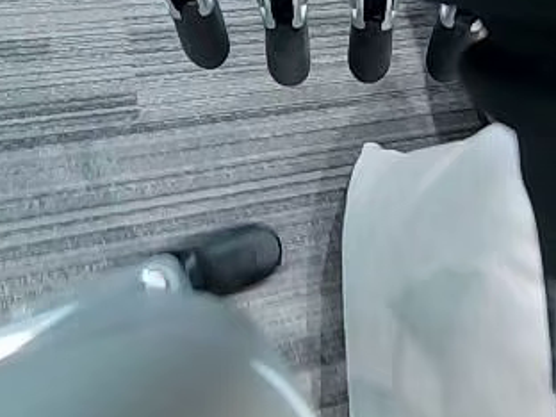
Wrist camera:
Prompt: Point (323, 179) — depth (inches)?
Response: 24.3

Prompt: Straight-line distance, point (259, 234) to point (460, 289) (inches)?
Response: 10.3

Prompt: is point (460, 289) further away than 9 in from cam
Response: yes

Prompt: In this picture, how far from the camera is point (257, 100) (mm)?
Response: 623

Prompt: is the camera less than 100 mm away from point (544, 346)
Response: no

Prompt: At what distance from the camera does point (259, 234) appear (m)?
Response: 0.588

